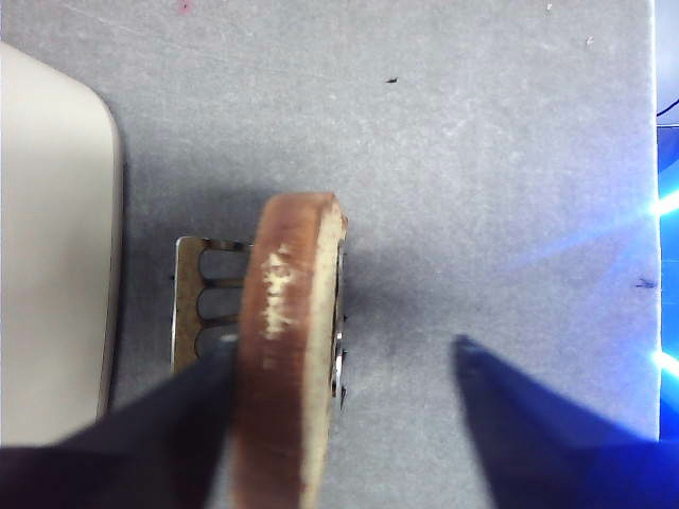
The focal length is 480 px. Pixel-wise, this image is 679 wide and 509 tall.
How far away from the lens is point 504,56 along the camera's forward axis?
251 mm

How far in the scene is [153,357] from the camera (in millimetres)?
285

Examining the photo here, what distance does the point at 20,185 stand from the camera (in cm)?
20.4

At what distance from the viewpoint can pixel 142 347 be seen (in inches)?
11.27

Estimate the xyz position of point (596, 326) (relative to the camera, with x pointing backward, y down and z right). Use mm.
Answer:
(-239, 35, 123)

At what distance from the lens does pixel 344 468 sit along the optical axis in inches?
10.28

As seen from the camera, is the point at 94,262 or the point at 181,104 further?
the point at 181,104

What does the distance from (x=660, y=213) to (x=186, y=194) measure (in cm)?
25.6

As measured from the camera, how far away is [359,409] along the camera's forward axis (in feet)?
0.854

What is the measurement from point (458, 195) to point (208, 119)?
5.95 inches

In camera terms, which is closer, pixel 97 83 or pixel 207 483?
pixel 207 483

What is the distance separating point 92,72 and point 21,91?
0.340ft

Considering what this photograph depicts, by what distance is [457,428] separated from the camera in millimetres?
250

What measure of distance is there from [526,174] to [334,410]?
16.0 cm

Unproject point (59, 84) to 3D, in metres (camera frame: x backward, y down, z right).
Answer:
(-0.239, -0.085, -0.142)

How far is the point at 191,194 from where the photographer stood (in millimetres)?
284

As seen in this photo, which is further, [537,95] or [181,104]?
[181,104]
